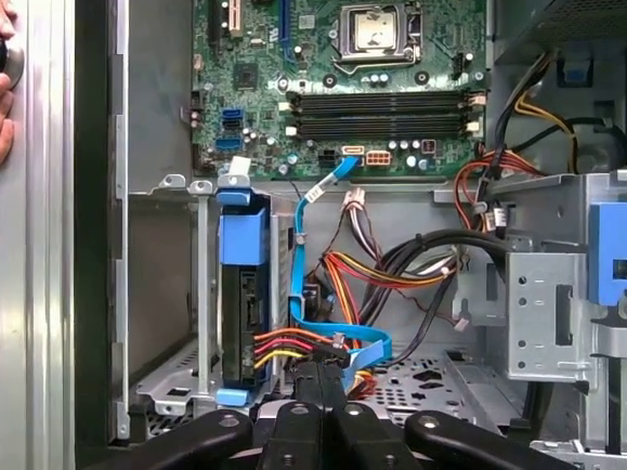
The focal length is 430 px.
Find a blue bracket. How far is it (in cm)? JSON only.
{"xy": [611, 231], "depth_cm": 18.9}
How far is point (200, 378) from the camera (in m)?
0.234
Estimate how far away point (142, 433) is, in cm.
22.4
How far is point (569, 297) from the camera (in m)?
0.200
